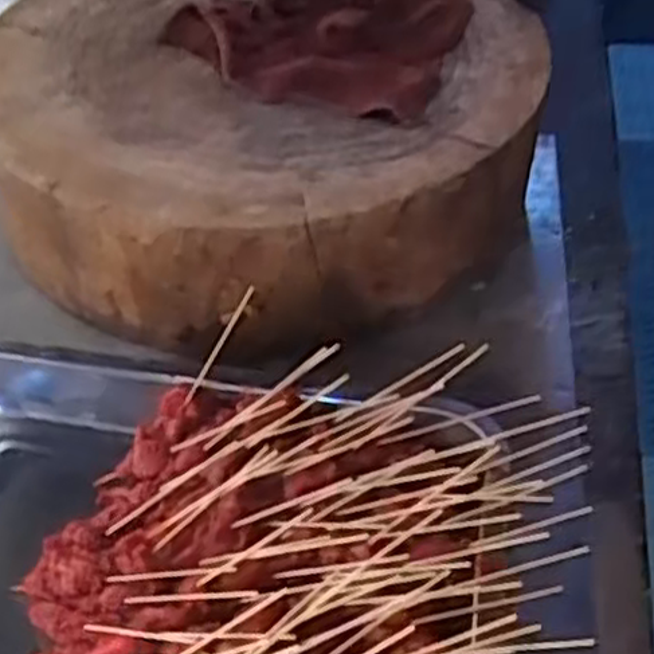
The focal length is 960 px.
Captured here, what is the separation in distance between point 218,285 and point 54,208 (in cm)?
11.4

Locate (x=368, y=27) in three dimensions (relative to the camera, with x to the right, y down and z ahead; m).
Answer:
(0.025, -0.195, 0.671)

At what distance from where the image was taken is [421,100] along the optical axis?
2.147ft

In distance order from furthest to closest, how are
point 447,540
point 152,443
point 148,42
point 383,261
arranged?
point 148,42
point 383,261
point 152,443
point 447,540

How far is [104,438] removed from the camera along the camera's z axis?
1.919 feet

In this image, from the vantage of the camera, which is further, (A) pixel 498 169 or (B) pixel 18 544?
(A) pixel 498 169

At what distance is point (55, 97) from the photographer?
66.6 centimetres

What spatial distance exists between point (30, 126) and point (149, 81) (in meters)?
0.093

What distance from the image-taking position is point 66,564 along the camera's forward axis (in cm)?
49.0

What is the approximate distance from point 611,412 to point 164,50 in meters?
1.062

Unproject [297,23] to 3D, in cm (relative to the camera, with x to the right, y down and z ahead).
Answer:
(-2.2, -20.4, 68.5)

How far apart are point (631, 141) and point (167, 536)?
1.741 metres

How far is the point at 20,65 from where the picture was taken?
0.696 m

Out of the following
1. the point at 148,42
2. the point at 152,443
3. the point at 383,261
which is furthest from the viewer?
the point at 148,42

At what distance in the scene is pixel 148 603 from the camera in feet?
1.529

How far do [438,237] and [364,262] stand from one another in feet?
0.180

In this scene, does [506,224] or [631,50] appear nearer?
[506,224]

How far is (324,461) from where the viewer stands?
1.731 feet

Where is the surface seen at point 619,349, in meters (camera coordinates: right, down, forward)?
(0.481, 0.043, 1.647)

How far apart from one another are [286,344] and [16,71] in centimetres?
27.6

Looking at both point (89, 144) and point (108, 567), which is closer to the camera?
point (108, 567)

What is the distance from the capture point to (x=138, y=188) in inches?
23.49

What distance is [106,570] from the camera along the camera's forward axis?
48.7cm
